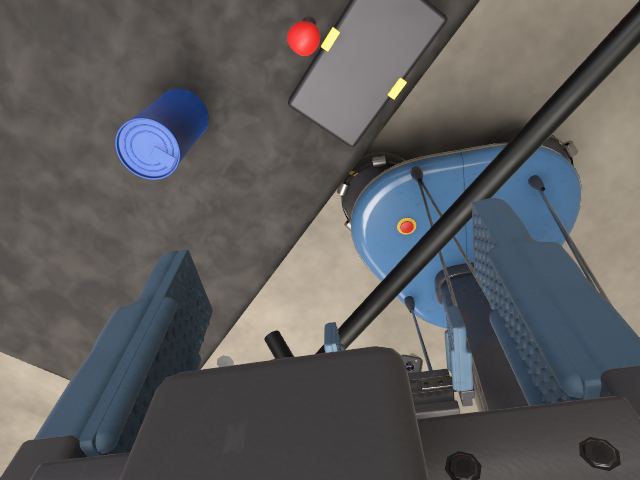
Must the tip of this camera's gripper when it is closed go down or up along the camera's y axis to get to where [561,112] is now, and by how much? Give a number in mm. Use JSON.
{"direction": "up", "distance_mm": 118}

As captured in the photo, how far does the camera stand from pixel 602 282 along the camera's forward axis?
1.549 metres

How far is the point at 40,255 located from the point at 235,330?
1050 millimetres

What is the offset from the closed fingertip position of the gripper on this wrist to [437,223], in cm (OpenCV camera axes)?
(11.6, -2.4, 31.0)

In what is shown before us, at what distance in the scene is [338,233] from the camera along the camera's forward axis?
146.8 centimetres

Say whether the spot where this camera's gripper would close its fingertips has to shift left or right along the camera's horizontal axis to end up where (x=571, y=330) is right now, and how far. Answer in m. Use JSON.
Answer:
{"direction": "right", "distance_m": 0.046}

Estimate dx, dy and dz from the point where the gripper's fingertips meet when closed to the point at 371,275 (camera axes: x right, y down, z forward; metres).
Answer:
(0.171, 0.114, 1.392)

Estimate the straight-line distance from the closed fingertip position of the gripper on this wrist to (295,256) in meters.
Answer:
1.361

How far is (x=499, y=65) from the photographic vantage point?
120.0cm

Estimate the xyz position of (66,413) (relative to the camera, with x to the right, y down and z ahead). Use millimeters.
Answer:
(-55, 38, 99)

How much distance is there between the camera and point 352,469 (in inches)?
1.65

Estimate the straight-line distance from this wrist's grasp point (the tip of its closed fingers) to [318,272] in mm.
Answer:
1393

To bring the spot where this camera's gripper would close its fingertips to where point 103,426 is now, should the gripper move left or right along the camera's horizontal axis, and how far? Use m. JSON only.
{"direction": "left", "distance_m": 0.050}

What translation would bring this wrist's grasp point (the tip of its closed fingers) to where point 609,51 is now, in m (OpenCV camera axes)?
(0.233, -0.162, 0.216)

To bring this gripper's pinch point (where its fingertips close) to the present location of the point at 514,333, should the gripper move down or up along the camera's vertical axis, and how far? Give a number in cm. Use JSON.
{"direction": "down", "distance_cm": 1.7}

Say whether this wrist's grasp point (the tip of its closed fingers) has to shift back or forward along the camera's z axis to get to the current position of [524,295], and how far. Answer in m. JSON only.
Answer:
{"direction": "back", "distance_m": 0.054}

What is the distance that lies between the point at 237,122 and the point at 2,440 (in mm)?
2228

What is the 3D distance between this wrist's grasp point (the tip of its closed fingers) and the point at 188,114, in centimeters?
41.5

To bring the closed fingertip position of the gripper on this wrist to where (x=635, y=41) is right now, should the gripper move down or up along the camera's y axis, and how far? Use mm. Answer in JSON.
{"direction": "up", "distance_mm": 167}

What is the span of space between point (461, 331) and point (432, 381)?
0.289ft
